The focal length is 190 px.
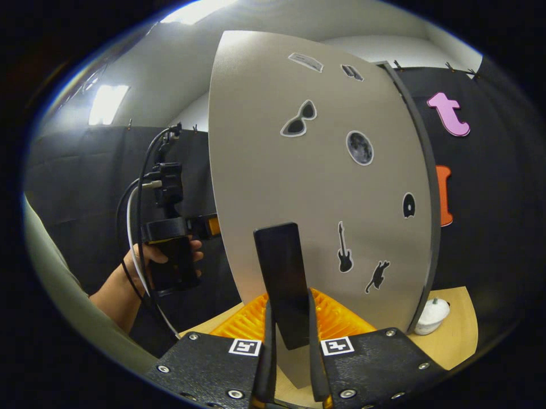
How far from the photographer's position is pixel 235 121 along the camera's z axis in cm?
15.1

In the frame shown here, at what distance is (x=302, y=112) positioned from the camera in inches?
6.43

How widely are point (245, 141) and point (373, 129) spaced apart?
0.153 metres

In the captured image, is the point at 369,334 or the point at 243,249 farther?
the point at 243,249

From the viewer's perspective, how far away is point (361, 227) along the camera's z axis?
0.584 feet

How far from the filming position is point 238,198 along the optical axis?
0.151 m

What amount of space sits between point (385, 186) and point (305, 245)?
4.91 inches

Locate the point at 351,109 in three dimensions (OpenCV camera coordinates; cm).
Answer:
(8.9, -12.9, 17.3)

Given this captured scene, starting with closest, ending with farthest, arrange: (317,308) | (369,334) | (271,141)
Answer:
1. (369,334)
2. (317,308)
3. (271,141)

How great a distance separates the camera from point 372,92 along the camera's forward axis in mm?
180

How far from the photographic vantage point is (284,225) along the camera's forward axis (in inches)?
5.21

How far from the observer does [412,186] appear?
0.194m

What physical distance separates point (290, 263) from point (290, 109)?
16.2 cm

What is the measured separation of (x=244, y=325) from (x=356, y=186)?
6.93 inches

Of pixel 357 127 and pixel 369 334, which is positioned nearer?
pixel 369 334

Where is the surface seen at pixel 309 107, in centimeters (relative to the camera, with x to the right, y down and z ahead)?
(3.5, -11.7, 16.4)

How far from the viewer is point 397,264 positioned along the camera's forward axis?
0.631 ft

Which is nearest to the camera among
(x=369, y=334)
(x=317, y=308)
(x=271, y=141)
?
(x=369, y=334)

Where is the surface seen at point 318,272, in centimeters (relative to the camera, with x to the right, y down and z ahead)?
(4.5, 7.8, 16.7)

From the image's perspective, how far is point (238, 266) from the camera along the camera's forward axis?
0.148 m

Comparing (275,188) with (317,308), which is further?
(275,188)

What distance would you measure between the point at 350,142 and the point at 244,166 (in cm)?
11.5

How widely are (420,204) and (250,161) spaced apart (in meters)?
0.236
